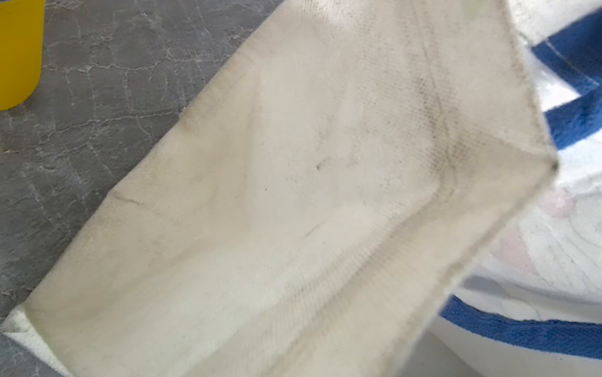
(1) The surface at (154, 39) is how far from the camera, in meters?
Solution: Approximately 0.282 meters.
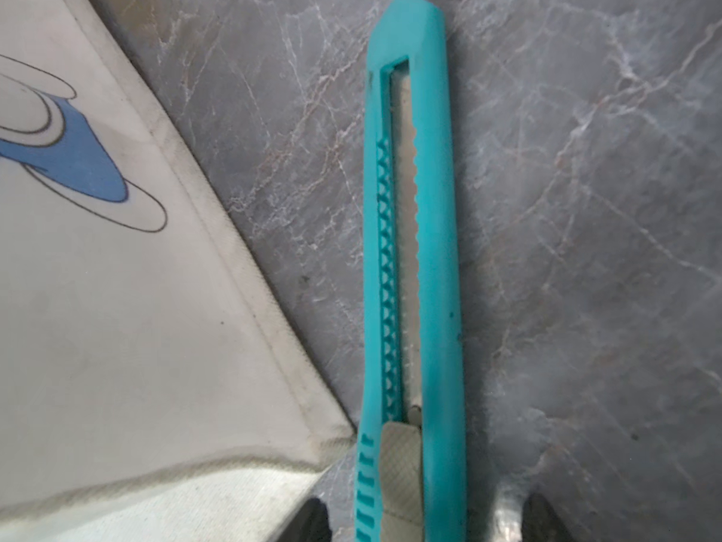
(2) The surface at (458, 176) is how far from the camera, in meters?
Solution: Approximately 0.104 meters.
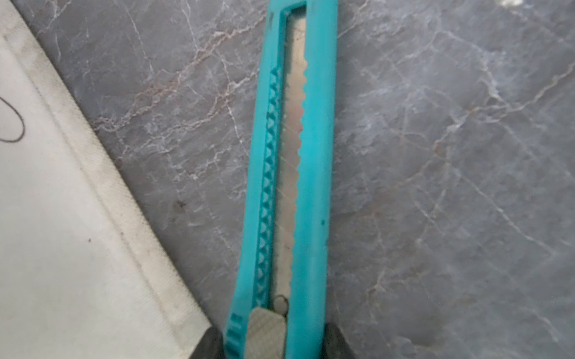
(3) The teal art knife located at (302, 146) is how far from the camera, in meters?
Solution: Approximately 0.089 meters.
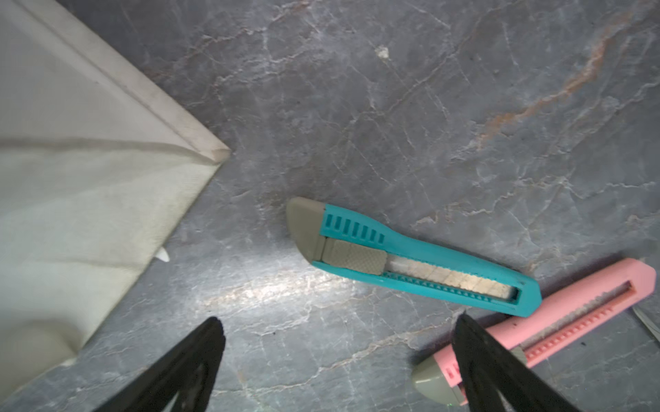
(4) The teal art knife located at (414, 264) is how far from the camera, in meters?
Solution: Approximately 0.140 meters.
